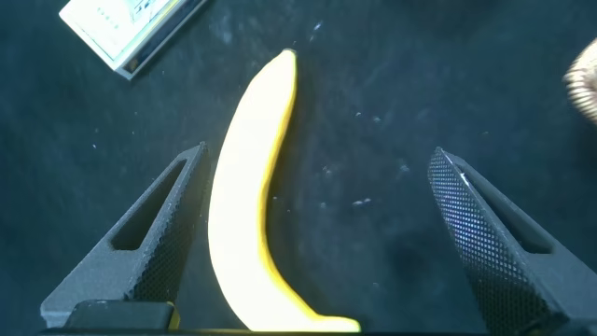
Q1. Work out how far the point at (425, 144) is from the camera's viewpoint. Use centimetres. Return JSON.
A1. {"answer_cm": 19.6}

Q2. Work out which of the point at (37, 125) and the point at (147, 201) is closer to the camera. Return JSON.
A2. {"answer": "point at (147, 201)"}

Q3. Find the depth of the point at (111, 200). Use centimetres. Return JSON.
A3. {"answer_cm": 21.3}

